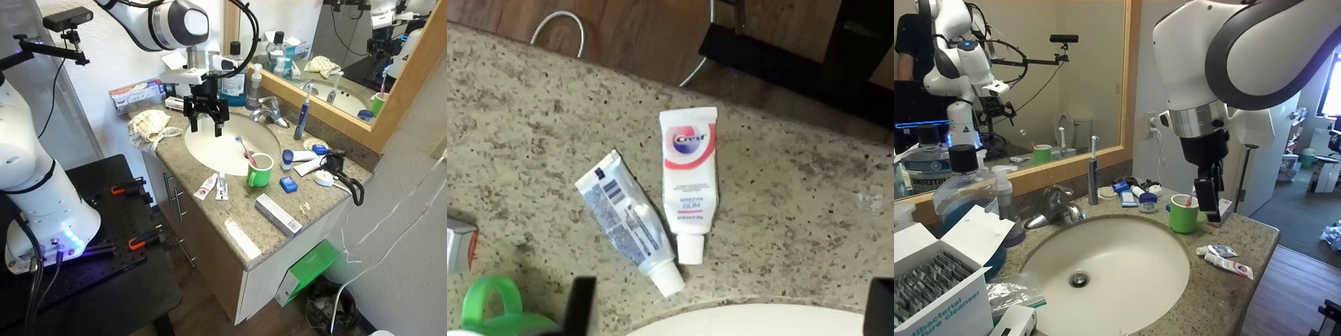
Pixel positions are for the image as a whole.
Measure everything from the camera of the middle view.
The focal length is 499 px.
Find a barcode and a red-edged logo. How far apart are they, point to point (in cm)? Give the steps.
Barcode: pixel (613, 192), depth ~ 33.3 cm
Red-edged logo: pixel (688, 143), depth ~ 32.1 cm
Difference in the image plane ~ 5.7 cm
Depth difference = 33.3 - 32.1 = 1.2 cm
Total distance = sqrt(difference in the image plane**2 + depth difference**2) = sqrt(5.7**2 + 1.2**2) = 5.8 cm
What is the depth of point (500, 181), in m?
0.359
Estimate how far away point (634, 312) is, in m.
0.339
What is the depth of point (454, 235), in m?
0.338
